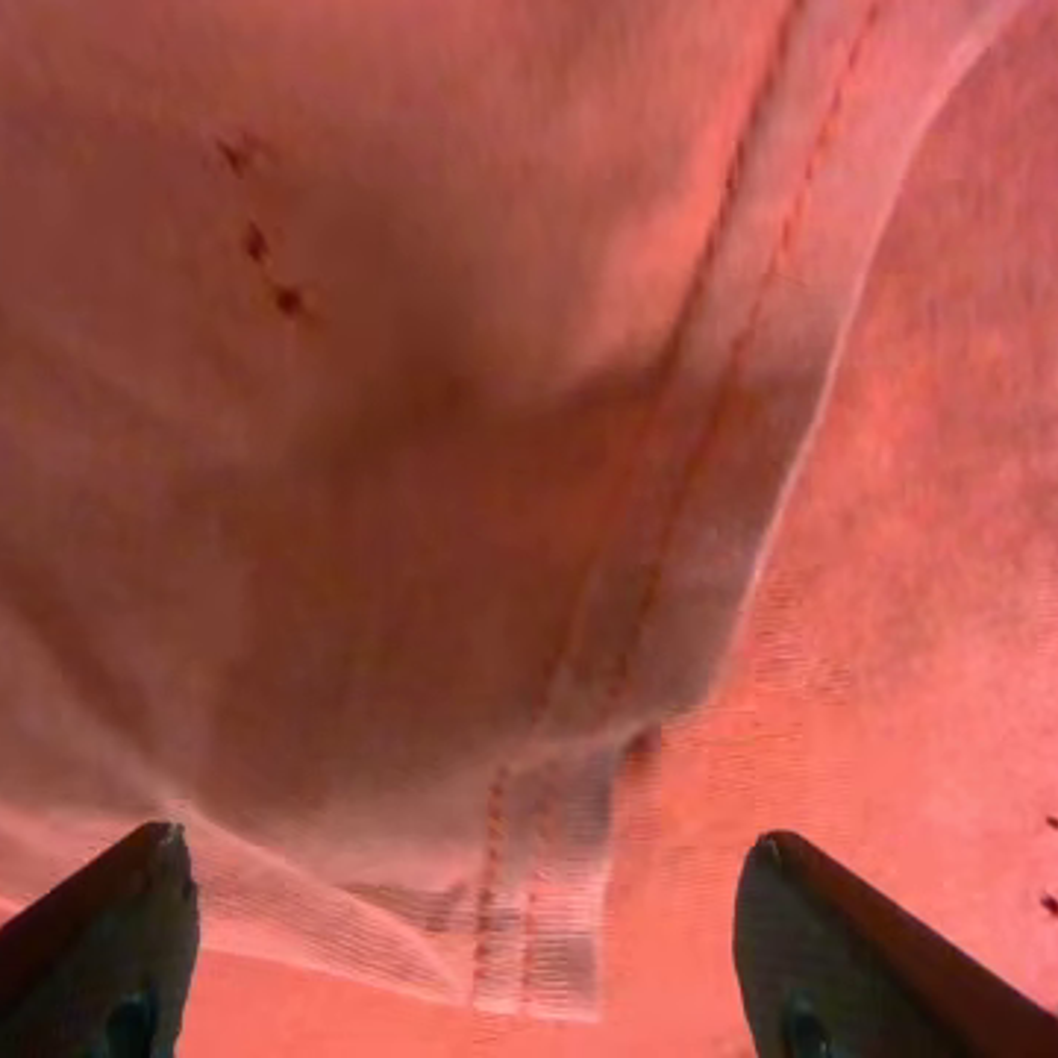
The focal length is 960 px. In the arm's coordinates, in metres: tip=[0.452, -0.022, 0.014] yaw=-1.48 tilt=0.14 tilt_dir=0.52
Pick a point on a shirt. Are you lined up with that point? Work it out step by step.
Shirt: pixel (121, 442)
Going straight down, the gripper lands at: (472, 779)
Offset right in the image ≈ -0.040 m
Offset up in the image ≈ 0.039 m
Image right, in the arm's axes = (cos(yaw), sin(yaw)) = (cos(-1.48), sin(-1.48)) = (0.091, -0.996)
Image up, in the arm's axes = (-sin(yaw), cos(yaw)) = (0.996, 0.091)
Move = offset right × image right + offset up × image up = -0.040 × (0.091, -0.996) + 0.039 × (0.996, 0.091) = (0.035, 0.043) m
Goal = tip + move = (0.452, -0.022) + (0.035, 0.043) = (0.487, 0.021) m
Distance to move = √(0.035² + 0.043²) = 0.055 m
Lined up (within 0.02 m)? 0.055 ≥ 0.02, so no
